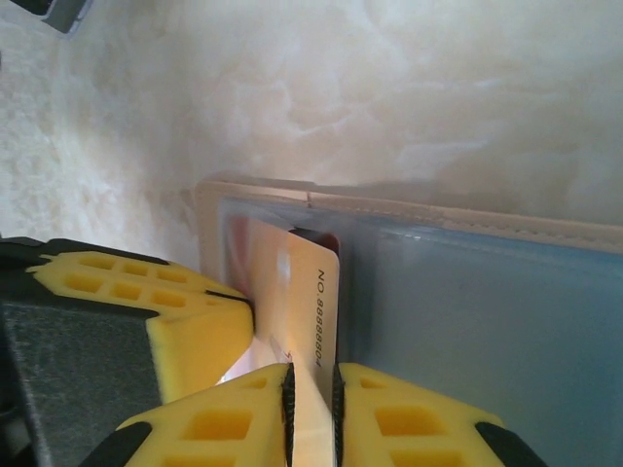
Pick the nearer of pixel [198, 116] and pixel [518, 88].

pixel [518, 88]

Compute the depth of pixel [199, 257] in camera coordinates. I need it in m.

0.170

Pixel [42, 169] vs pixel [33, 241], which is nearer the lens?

pixel [33, 241]

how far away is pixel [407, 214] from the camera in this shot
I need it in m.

0.097

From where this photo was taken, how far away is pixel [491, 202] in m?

0.083

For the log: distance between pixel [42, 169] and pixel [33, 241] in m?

0.241

